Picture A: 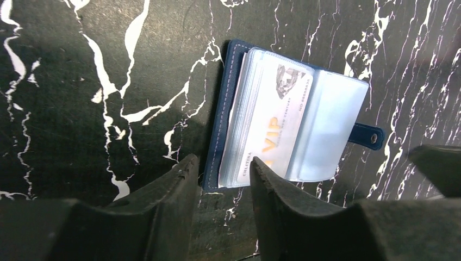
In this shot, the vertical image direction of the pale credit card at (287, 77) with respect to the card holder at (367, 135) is up.
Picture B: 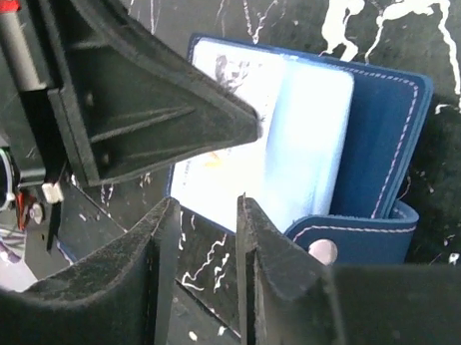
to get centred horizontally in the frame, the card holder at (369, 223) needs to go left.
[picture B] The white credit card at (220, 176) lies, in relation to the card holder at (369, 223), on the left side of it in the image.
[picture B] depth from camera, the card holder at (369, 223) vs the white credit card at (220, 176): closer
